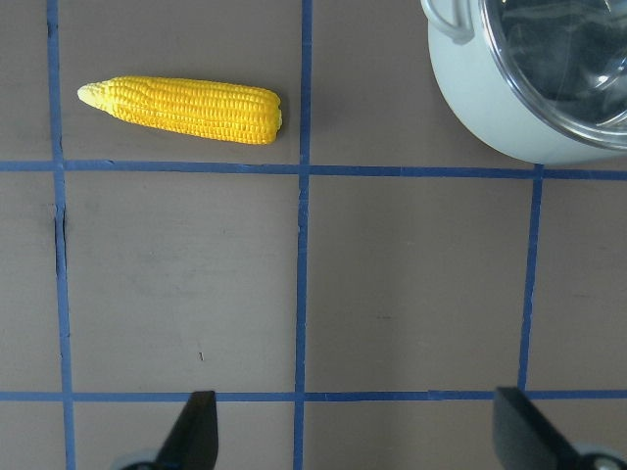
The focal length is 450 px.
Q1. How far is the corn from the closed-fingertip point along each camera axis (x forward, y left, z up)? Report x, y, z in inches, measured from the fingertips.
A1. (9.3, 5.1, 6.6)

